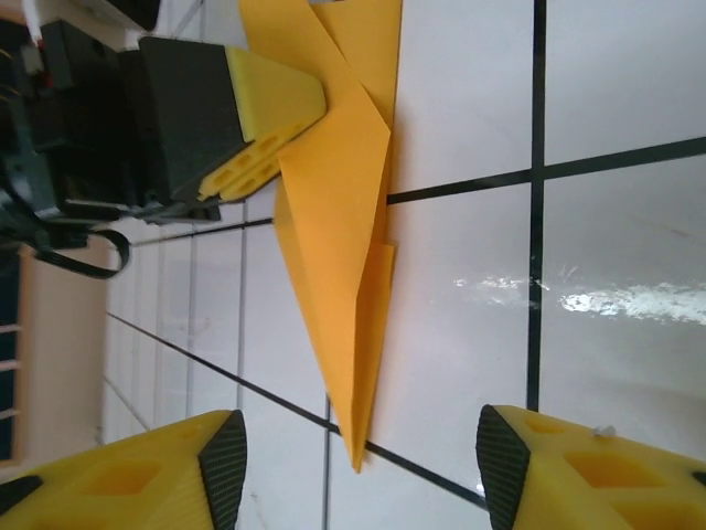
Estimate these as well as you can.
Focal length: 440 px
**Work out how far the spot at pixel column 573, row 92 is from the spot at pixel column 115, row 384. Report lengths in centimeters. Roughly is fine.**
67 cm

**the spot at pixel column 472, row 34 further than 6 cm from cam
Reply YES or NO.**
YES

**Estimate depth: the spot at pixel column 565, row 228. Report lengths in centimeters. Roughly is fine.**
12 cm

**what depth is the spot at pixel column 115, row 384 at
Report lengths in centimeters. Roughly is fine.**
61 cm

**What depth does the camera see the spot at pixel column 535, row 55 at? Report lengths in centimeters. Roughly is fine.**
13 cm

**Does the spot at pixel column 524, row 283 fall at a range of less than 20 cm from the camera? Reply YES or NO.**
YES

